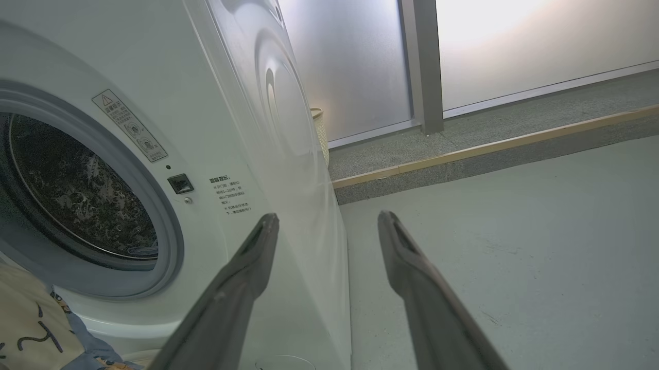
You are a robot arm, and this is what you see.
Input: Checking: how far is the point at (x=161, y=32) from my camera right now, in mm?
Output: 196
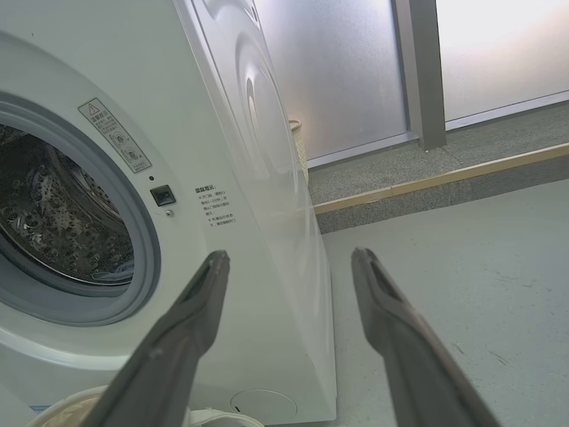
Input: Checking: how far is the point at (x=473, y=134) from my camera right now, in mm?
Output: 1154
